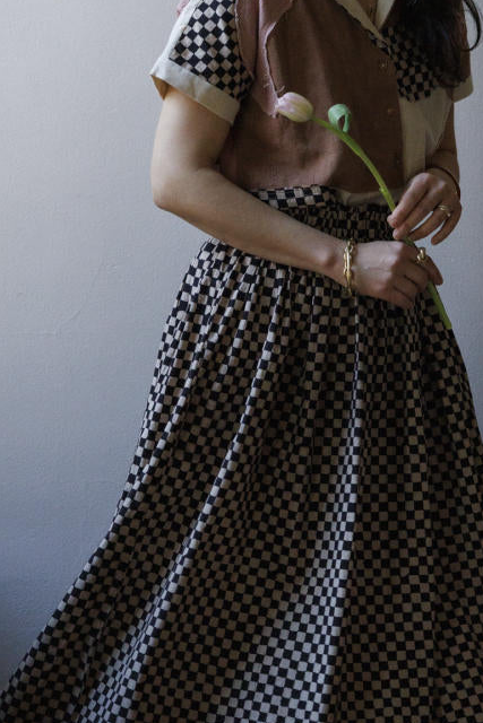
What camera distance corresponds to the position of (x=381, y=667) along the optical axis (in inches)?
68.7

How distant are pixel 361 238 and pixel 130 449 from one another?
1.76ft

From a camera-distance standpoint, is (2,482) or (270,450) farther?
(2,482)

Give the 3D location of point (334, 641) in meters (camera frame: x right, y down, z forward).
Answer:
(0.11, 0.33, 1.71)

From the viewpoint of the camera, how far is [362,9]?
71.3 inches

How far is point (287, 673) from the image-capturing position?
1739 mm

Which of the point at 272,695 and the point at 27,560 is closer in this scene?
the point at 272,695

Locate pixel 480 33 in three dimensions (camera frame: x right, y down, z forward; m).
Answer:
(0.32, -0.44, 1.87)

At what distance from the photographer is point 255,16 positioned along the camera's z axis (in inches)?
68.2

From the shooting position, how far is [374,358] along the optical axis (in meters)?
1.78

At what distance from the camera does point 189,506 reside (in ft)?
5.91

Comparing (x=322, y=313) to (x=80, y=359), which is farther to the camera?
(x=80, y=359)

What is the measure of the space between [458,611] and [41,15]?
102 cm

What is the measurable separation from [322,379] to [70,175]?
55 cm

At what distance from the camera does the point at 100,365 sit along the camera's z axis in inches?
83.4

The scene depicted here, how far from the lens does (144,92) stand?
2.06 m

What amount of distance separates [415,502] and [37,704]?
0.54 metres

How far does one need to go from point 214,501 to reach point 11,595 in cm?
54

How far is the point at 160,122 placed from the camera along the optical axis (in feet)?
5.84

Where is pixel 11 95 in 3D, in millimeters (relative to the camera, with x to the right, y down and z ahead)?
(-331, -385, 2064)

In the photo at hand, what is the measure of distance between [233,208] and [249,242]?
46mm
